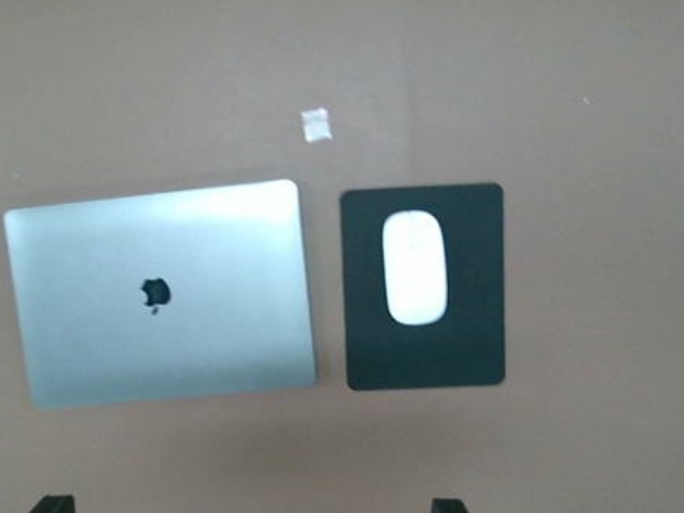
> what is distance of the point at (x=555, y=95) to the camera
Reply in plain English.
Depth: 0.613 m.
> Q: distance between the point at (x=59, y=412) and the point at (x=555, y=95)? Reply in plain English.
approx 0.603 m
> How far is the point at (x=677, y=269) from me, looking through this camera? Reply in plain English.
The point at (x=677, y=269) sits about 0.628 m away.
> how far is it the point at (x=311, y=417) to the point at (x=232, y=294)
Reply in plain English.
~0.154 m
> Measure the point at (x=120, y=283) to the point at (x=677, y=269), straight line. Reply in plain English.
They're about 0.561 m apart.
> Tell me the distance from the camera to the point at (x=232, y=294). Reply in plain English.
I'd estimate 0.603 m.
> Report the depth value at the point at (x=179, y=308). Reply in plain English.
Roughly 0.602 m.
